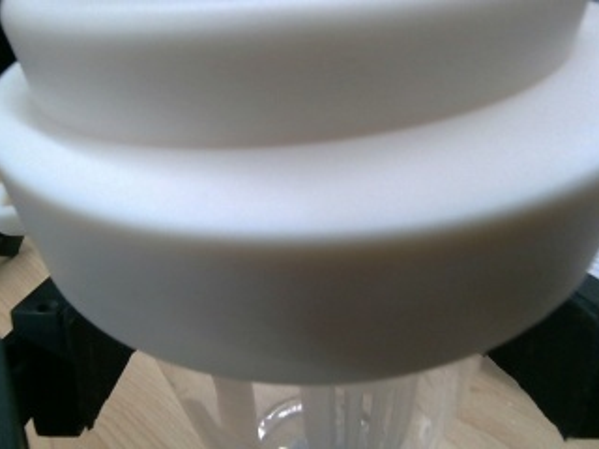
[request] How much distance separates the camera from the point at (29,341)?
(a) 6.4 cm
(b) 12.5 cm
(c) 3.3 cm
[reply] (a)
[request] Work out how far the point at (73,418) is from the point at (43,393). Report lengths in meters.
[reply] 0.007 m
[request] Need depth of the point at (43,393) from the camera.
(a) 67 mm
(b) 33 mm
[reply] (a)
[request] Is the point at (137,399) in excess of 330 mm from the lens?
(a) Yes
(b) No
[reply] (b)
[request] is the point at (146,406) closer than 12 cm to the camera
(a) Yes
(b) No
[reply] (b)
